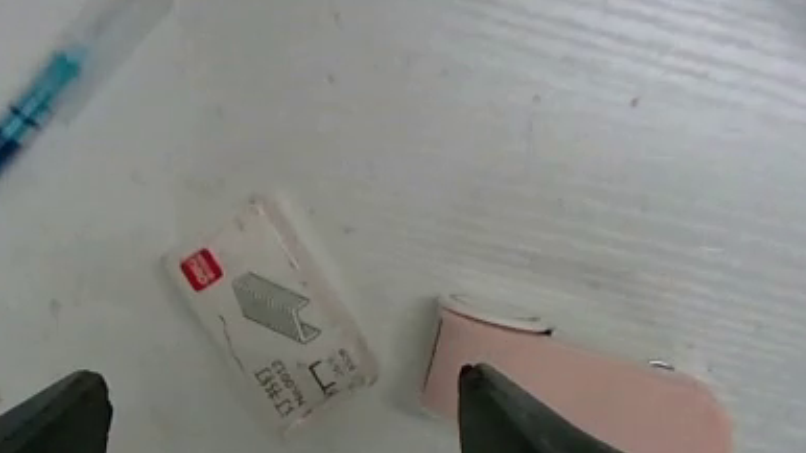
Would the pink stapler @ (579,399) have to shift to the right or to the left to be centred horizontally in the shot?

left

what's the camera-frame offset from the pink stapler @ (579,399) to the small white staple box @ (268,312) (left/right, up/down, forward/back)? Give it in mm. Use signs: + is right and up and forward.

(-69, +18, +22)

